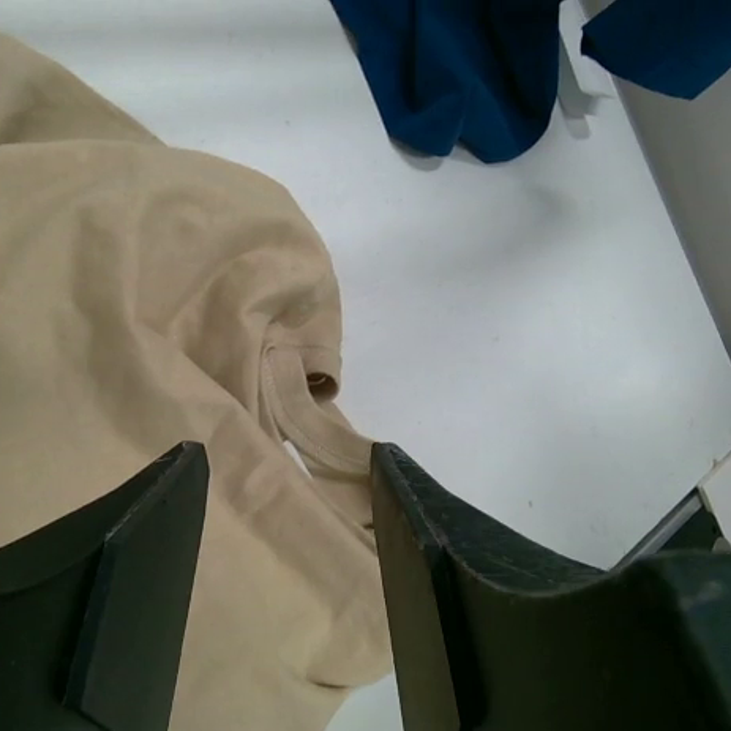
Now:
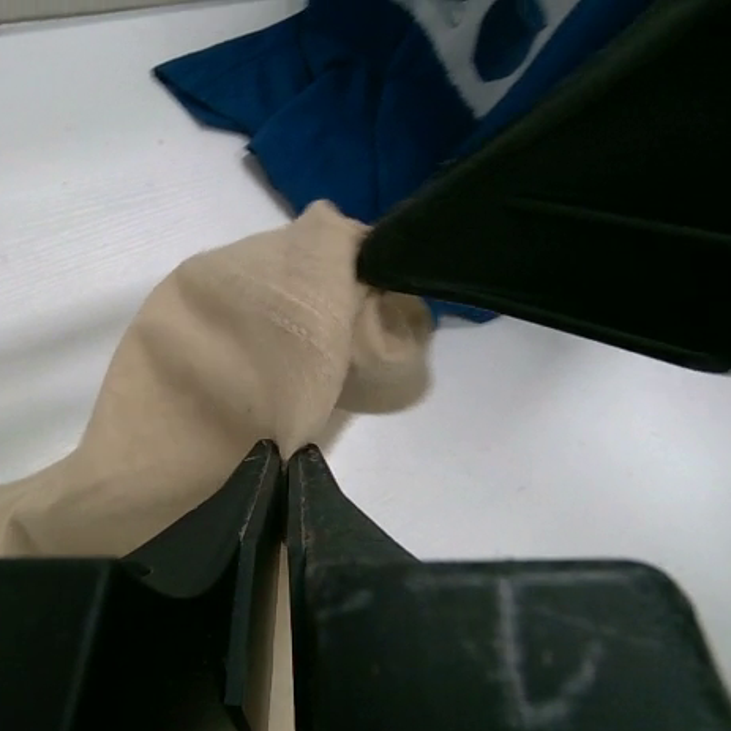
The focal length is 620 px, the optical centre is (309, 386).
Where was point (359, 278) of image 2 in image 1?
moved
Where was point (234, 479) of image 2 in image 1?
on the gripper
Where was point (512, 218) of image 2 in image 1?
out of view
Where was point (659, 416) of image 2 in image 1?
[620, 301]
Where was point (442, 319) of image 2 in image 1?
[452, 149]
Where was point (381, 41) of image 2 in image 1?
out of view
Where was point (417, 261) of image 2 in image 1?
moved
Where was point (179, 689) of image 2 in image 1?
on the gripper
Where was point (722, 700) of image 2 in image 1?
on the gripper
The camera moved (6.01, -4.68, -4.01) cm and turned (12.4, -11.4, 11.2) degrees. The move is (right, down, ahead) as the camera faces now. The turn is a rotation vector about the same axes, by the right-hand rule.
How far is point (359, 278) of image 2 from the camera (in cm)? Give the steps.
In image 1: it moved, so can't triangulate
Depth by eye ≈ 15.0 cm
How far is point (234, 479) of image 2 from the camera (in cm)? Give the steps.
In image 1: it moves with the camera, so can't triangulate
Depth by eye ≈ 11.5 cm
